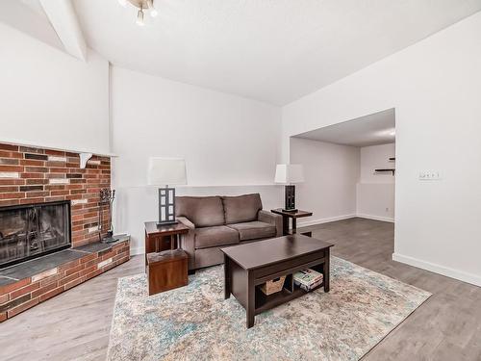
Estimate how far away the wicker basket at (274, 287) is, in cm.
174.7
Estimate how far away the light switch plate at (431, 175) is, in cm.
244.7
